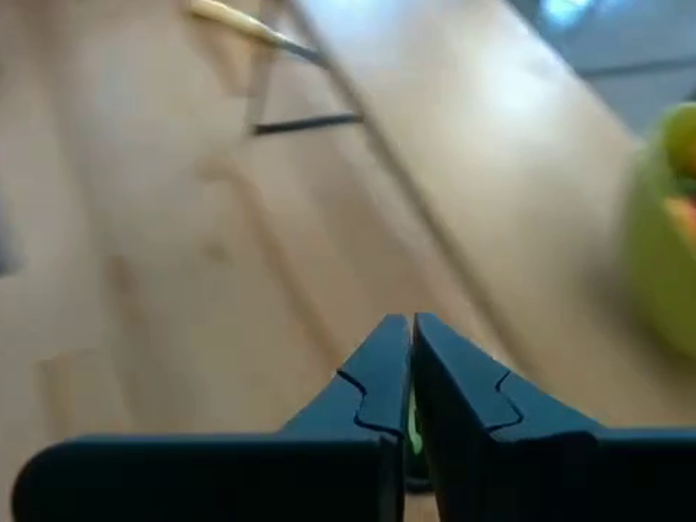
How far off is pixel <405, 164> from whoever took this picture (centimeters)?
25.4 centimeters
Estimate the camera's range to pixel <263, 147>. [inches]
17.2 inches
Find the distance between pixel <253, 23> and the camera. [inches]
20.6 inches
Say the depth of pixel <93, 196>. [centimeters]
36.8 centimeters
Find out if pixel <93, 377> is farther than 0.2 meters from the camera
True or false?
True
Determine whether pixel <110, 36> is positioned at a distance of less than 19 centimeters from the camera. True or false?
False
